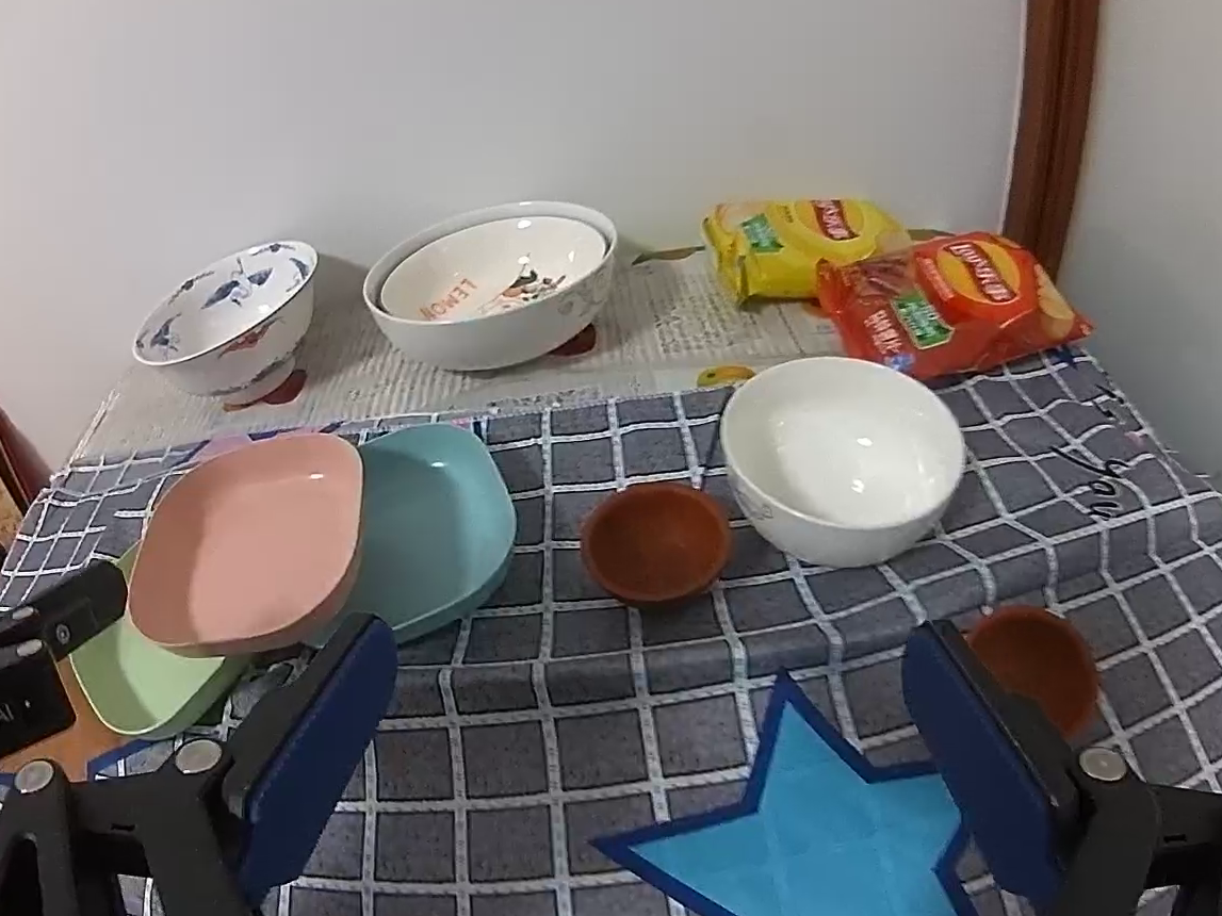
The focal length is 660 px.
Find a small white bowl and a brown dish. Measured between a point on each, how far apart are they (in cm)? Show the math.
Small white bowl: pixel (495, 324), depth: about 41.0 cm
Brown dish: pixel (655, 544), depth: about 33.2 cm
Offset in the image plane: about 16.3 cm
Depth offset = 41.0 - 33.2 = 7.8 cm
Total distance = sqrt(offset in the image plane^2 + depth offset^2) = sqrt(16.3^2 + 7.8^2) = 18.1 cm
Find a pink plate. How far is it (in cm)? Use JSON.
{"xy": [253, 544], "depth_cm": 32.1}
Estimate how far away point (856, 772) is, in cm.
24.5
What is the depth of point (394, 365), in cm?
49.5
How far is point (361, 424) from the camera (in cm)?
42.0
